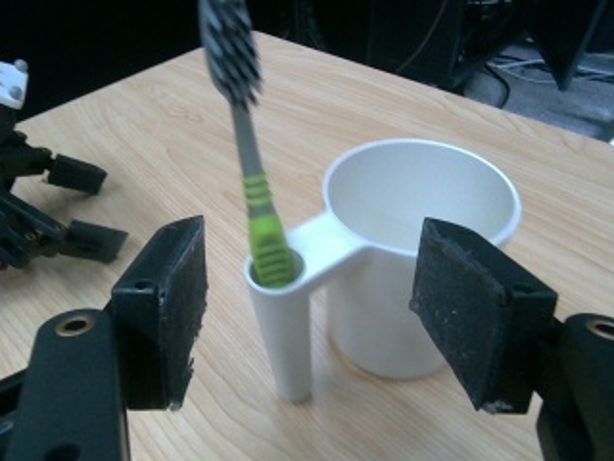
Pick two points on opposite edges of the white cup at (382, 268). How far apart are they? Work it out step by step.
Physical span ≈ 13.9 cm
Edges: (278, 387), (480, 158)
Span in the image = √((480 - 278)² + (387 - 158)²) = 305 px
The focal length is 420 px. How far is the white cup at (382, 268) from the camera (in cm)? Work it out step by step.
Distance = focal length × physical span / span in the image = 420 × 13.9 / 305 = 19.1 cm
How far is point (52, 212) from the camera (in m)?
0.340
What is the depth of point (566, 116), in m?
1.428
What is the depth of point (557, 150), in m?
0.333
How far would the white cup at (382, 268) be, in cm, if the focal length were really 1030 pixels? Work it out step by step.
Distance = focal length × physical span / span in the image = 1030 × 13.9 / 305 = 46.9 cm
